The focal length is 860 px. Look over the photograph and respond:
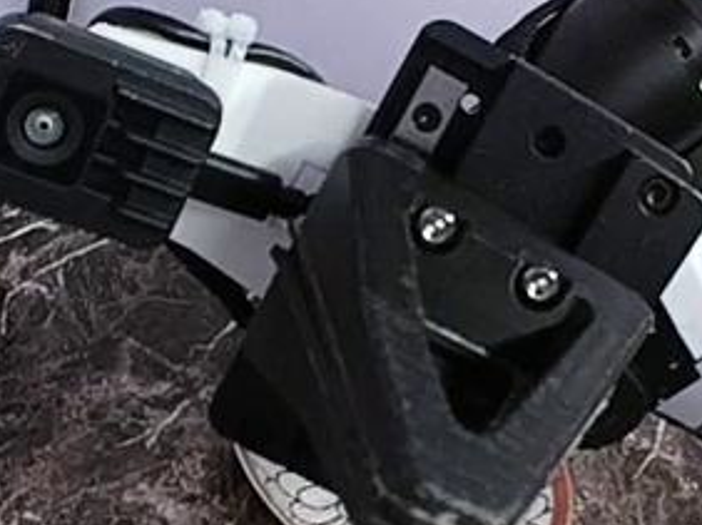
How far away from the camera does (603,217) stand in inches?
6.21

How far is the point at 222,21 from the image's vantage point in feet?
0.59

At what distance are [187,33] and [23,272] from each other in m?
0.41

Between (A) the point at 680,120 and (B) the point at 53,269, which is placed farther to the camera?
(B) the point at 53,269

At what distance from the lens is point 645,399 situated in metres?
0.27

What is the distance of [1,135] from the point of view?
15.2cm

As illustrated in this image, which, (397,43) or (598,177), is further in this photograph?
(397,43)

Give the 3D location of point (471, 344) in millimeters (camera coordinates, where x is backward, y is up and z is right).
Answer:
(-152, -15, 22)

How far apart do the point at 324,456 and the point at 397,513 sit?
0.063 ft

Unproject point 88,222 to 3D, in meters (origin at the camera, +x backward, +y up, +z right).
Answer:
(-0.163, 0.008, -0.052)

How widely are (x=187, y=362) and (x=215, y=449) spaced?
7.3 cm

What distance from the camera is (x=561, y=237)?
165 millimetres

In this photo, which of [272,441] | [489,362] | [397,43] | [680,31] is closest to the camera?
[489,362]

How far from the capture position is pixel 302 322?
5.46 inches

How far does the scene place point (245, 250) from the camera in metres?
0.19

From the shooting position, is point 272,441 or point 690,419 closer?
point 272,441

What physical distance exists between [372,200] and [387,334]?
1.27 inches

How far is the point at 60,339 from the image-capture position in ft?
1.64

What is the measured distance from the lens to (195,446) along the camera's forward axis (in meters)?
0.47

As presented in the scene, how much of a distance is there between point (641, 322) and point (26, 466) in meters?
0.36

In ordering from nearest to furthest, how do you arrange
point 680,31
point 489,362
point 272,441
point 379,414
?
point 379,414, point 489,362, point 272,441, point 680,31

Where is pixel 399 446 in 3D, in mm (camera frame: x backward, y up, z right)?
(-101, -22, 6)

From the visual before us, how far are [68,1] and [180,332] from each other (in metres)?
0.42
